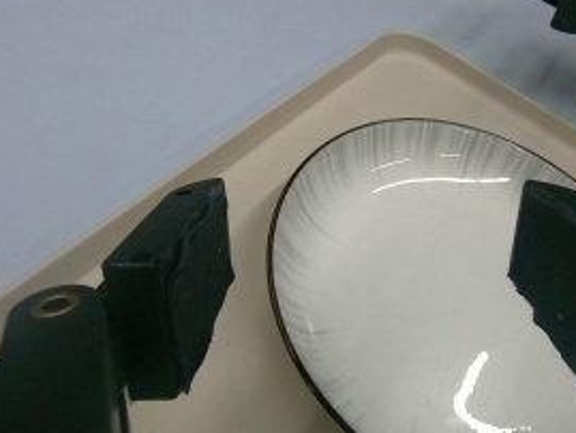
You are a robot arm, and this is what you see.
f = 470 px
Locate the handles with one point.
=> No handles in view.
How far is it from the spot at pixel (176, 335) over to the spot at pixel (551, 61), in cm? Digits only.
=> 41
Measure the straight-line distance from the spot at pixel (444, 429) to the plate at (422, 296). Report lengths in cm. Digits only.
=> 6
